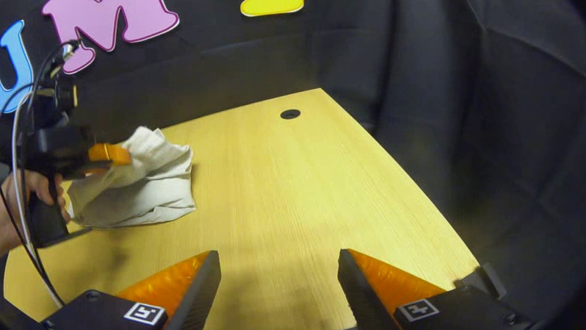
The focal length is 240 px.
Of the pair the spot at pixel (224, 291) and the trousers seen at (139, 185), the one farther out is the trousers seen at (139, 185).
Between the spot at pixel (418, 61) and the spot at pixel (454, 217), the one that comes first in depth is the spot at pixel (418, 61).
Of the spot at pixel (249, 37) and the spot at pixel (203, 100), the camera is farther from the spot at pixel (203, 100).
In this image, the depth of the spot at pixel (293, 153) is roughly 484mm.
The spot at pixel (256, 49) is at a depth of 547mm.
The 3D distance between the spot at pixel (293, 153) and the spot at pixel (454, 217) comes to 574mm.
